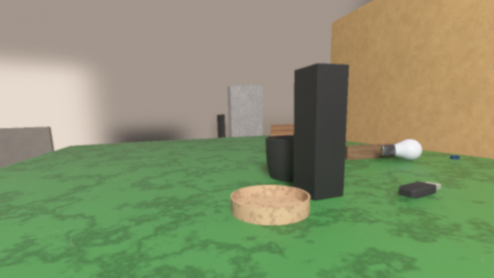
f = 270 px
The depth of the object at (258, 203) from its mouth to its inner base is 9mm.
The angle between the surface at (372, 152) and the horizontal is 90 degrees.
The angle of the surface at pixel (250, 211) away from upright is 0 degrees.
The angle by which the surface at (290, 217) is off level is 89 degrees.
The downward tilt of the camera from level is 5 degrees.
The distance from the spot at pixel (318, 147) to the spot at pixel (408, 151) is 239mm.
